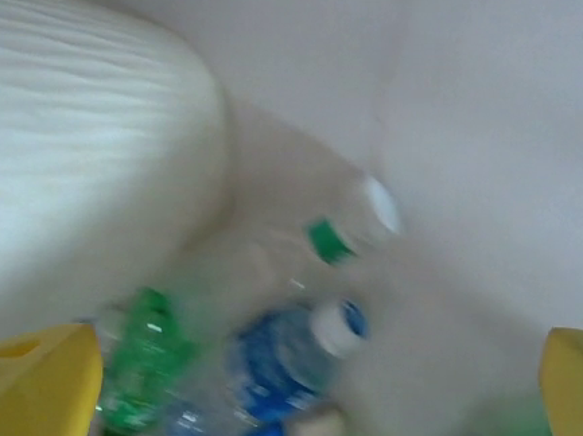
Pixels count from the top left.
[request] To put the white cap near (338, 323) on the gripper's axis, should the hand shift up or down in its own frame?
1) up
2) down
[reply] 2
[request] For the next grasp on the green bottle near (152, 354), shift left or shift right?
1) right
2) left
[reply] 2
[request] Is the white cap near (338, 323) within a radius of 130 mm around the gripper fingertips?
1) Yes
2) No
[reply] 2
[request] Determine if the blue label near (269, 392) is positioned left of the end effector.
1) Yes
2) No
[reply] 1
